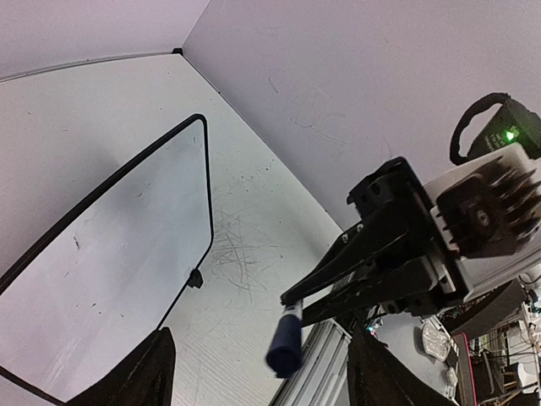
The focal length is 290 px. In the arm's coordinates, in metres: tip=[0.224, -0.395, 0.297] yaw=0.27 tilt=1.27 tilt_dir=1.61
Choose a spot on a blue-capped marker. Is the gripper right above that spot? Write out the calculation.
Blue-capped marker: at (284, 355)
Spot straight below the gripper: (118, 377)
Gap right in the picture ≈ 0.012 m
Gap up in the picture ≈ -0.003 m
Picture right, in the arm's axes = (cos(yaw), sin(yaw)) = (cos(0.27), sin(0.27)) = (0.964, 0.267)
Picture up, in the arm's axes = (-sin(yaw), cos(yaw)) = (-0.267, 0.964)
Move = gap right × picture right + gap up × picture up = 0.012 × (0.964, 0.267) + (-0.003) × (-0.267, 0.964) = (0.012, 0.000) m
Goal = tip + move = (0.224, -0.395) + (0.012, 0.000) = (0.236, -0.395) m
Distance to move = √(0.012² + 0.000²) = 0.012 m
Lined up (within 0.02 m)? 0.012 < 0.02, so yes
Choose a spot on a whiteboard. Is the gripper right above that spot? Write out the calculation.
Whiteboard: at (104, 277)
Spot straight below the gripper: (118, 377)
Gap right in the picture ≈ -0.052 m
Gap up in the picture ≈ 0.065 m
Picture right, in the arm's axes = (cos(yaw), sin(yaw)) = (cos(0.27), sin(0.27)) = (0.964, 0.267)
Picture up, in the arm's axes = (-sin(yaw), cos(yaw)) = (-0.267, 0.964)
Move = gap right × picture right + gap up × picture up = -0.052 × (0.964, 0.267) + 0.065 × (-0.267, 0.964) = (-0.067, 0.049) m
Goal = tip + move = (0.224, -0.395) + (-0.067, 0.049) = (0.157, -0.346) m
Distance to move = √((-0.067)² + 0.049²) = 0.083 m
Lined up (within 0.02 m)? 0.083 ≥ 0.02, so no
